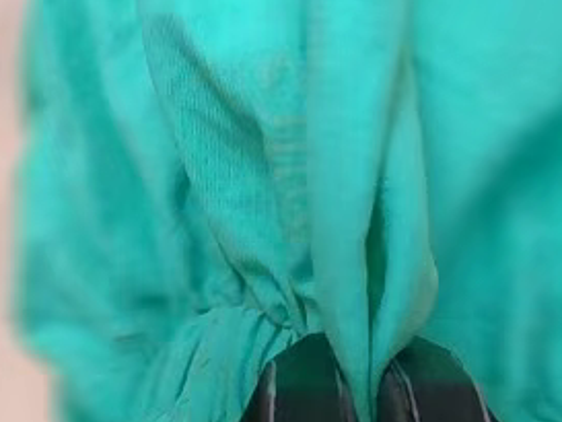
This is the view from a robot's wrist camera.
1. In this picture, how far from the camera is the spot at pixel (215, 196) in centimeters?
Maybe 11.8 cm.
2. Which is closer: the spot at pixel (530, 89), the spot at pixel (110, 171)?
It's the spot at pixel (530, 89).
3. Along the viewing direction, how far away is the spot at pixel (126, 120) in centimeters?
It's 15.6 cm away.
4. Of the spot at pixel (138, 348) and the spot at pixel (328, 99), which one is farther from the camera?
The spot at pixel (138, 348) is further.
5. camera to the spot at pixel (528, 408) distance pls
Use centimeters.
About 11.8 cm from the camera.
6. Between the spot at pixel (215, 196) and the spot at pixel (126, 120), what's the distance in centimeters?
I'd say 4.5 cm.
